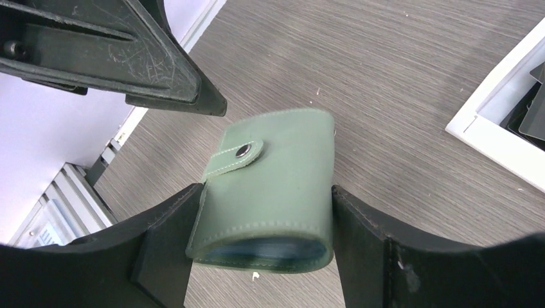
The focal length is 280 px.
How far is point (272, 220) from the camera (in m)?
0.113
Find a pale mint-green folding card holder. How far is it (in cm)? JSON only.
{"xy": [276, 172], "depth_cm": 12.2}
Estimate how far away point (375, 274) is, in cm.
8.5
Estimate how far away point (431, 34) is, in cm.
33.1
